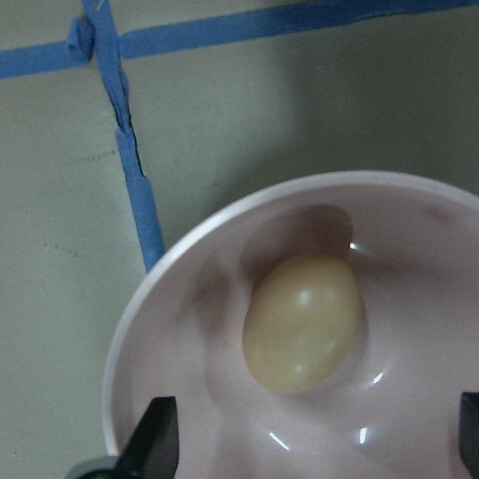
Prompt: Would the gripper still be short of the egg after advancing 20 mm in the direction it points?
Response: No.

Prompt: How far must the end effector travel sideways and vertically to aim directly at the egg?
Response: Left: 4 mm / up: 30 mm.

